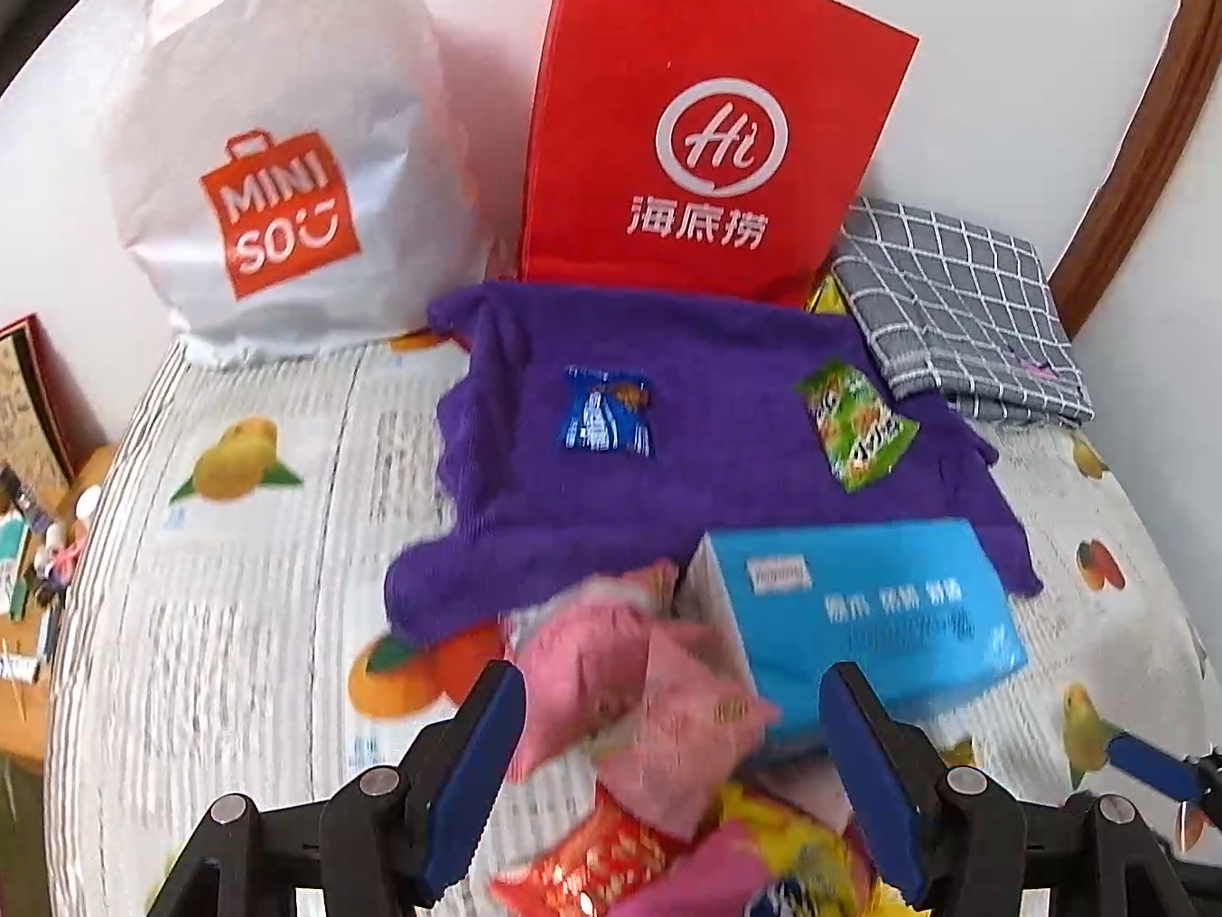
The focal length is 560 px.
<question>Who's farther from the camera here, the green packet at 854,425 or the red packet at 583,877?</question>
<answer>green packet</answer>
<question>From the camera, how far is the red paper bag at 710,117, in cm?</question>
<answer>26.9</answer>
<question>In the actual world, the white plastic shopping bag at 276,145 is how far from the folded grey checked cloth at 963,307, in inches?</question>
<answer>22.0</answer>
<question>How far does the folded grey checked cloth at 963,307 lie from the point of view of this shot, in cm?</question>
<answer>45.4</answer>
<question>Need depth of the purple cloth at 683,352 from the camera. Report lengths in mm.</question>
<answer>380</answer>
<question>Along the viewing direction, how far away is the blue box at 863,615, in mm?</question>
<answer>215</answer>
